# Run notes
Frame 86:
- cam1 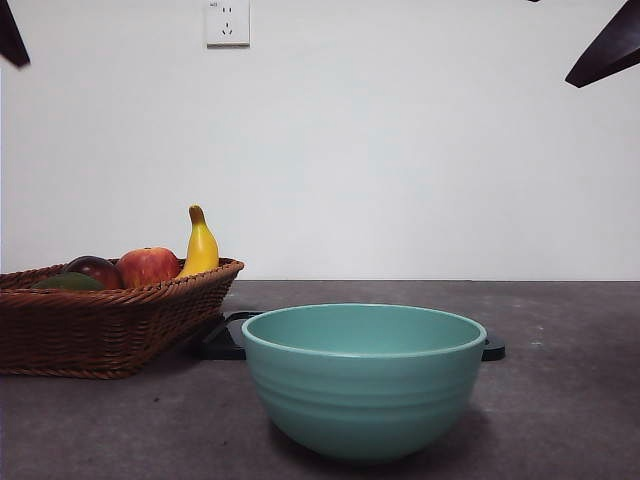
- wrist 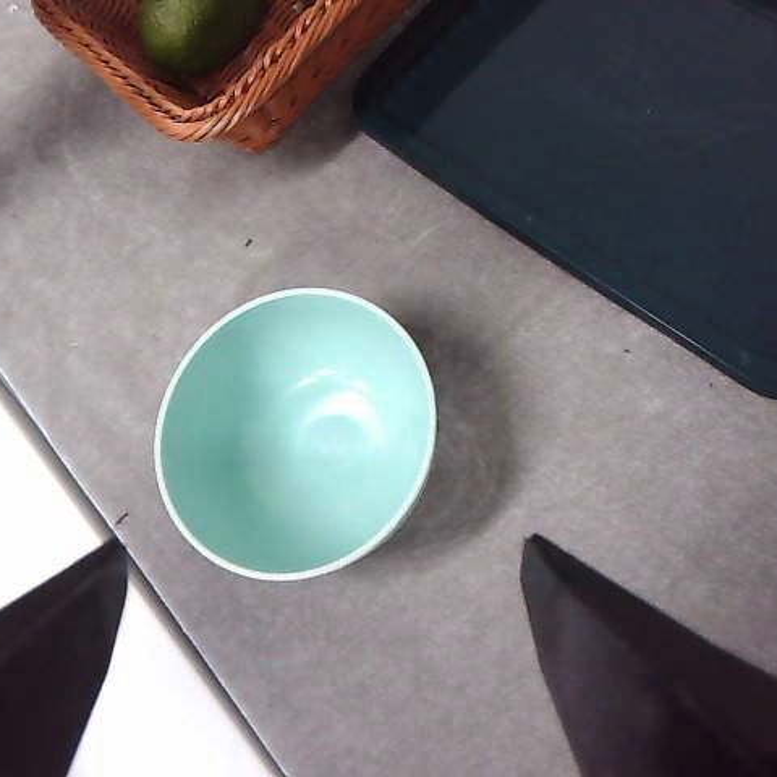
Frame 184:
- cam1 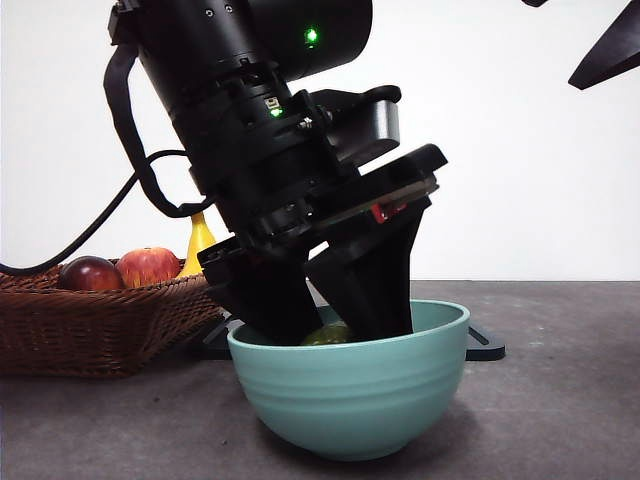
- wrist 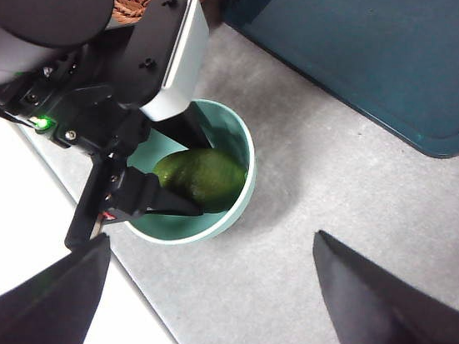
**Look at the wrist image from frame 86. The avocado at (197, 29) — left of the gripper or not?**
Yes

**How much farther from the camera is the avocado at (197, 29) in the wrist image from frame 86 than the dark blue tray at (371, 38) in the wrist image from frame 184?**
3.1 inches

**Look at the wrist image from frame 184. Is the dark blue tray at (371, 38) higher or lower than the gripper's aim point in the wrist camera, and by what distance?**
Up: 1.8 inches

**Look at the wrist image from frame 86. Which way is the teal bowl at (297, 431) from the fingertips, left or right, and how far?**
Left: 0.5 inches

